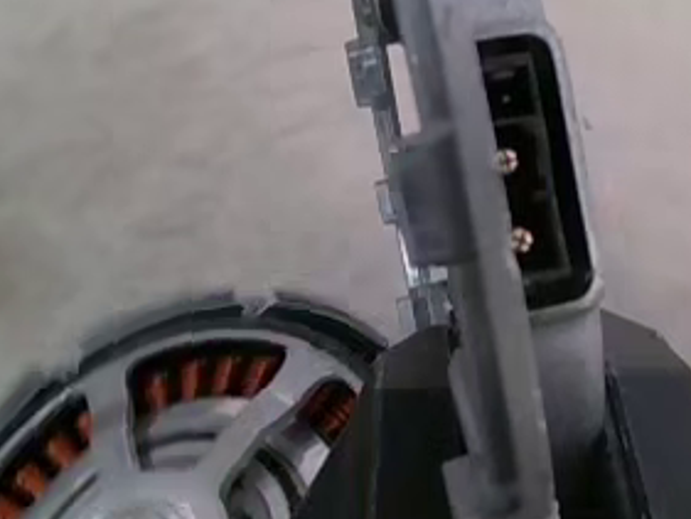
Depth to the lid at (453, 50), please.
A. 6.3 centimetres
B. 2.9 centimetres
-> A
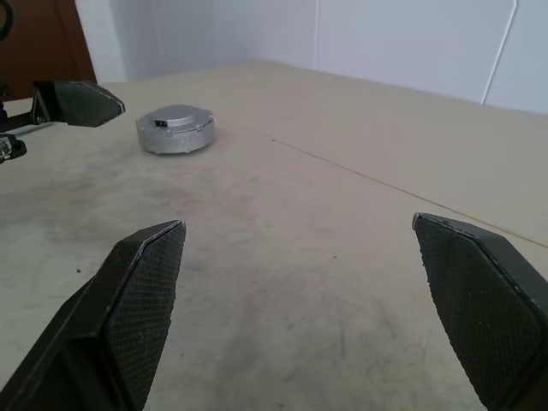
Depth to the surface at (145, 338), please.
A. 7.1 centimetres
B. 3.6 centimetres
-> A
